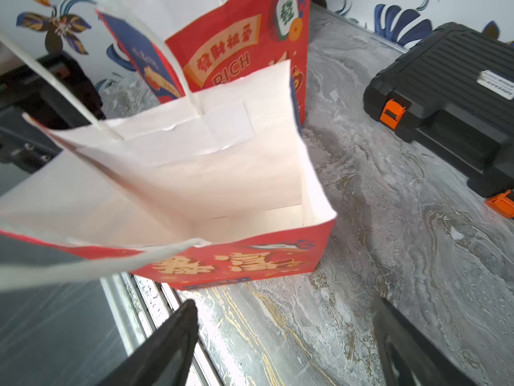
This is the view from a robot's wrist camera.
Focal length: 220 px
Operator: Need the left-right offset of the bag at (198, 172) wrt the fingertips. Roughly is fine.
Robot: Left 10 cm.
Operator: Along the tool's pointing axis, how far past the tip is the bag at (198, 172)? Roughly is fine.
Robot: 16 cm.
